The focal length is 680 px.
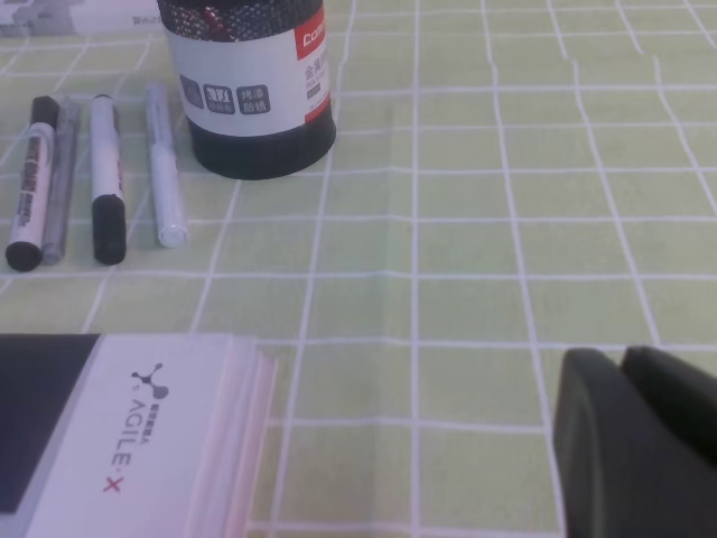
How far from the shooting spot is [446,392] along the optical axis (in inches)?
10.14

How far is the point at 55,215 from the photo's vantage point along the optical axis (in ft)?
1.127

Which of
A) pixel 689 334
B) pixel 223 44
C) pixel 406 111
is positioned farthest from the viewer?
pixel 406 111

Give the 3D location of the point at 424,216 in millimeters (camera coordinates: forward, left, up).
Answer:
(330, -38, 35)

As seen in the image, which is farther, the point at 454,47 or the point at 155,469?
the point at 454,47

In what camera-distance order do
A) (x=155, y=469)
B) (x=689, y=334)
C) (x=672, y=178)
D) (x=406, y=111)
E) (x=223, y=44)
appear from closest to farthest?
(x=155, y=469) → (x=689, y=334) → (x=223, y=44) → (x=672, y=178) → (x=406, y=111)

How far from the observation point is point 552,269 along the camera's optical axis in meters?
0.300

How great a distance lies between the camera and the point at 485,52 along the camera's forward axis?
1.452 ft

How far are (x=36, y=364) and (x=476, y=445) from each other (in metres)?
0.169

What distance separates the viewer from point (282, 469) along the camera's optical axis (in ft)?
0.786

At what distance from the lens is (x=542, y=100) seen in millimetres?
396

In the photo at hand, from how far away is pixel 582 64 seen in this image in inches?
16.63

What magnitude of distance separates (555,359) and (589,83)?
21.4 centimetres

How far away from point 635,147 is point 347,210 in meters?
0.156

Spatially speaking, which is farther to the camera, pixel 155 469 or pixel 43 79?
pixel 43 79

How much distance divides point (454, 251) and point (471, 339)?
52 mm

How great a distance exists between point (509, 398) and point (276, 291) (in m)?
0.110

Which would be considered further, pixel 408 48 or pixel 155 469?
pixel 408 48

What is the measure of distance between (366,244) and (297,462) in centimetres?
11.6

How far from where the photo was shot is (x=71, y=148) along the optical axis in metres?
0.387

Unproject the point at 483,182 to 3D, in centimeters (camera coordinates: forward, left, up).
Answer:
(34.7, -6.9, 5.4)

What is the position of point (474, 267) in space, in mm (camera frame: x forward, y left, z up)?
(304, -57, 10)

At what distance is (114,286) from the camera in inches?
12.21
